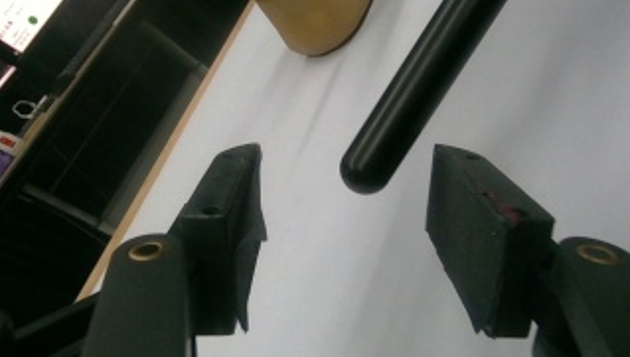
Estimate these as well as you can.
**Question:** For the surface at [0, 40] and the surface at [127, 81], whose distance to the camera is larger?
**Answer:** the surface at [127, 81]

**Question:** For the pen near [439, 60] and the surface at [565, 302], whose distance to the camera is larger?
**Answer:** the pen near [439, 60]

**Question:** For the surface at [354, 40] and the surface at [326, 229], whose distance to the camera is larger?
**Answer:** the surface at [354, 40]

**Question:** For the surface at [192, 135] and the surface at [621, 346], whose distance to the camera is larger?
**Answer:** the surface at [192, 135]

**Question:** What's the spatial distance between the pen near [439, 60] and the surface at [354, 40] in centimeters? No need to be exact. Say it as you would aloud.
**Answer:** twenty-two centimetres

**Question:** Based on this photo, what's the distance between the surface at [326, 229] and the surface at [621, 346] in centimeters? No need to be exact. Say it as you would aloud.
**Answer:** seventeen centimetres

